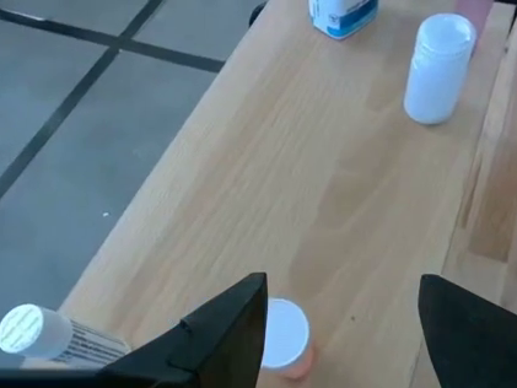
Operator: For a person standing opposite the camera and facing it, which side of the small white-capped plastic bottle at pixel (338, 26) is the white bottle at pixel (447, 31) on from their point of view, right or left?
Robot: left
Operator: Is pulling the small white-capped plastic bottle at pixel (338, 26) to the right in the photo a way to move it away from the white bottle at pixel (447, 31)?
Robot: no
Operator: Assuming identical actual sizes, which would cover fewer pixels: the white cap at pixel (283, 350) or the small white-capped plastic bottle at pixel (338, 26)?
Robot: the small white-capped plastic bottle
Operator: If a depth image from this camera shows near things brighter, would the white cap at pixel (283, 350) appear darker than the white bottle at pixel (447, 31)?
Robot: no
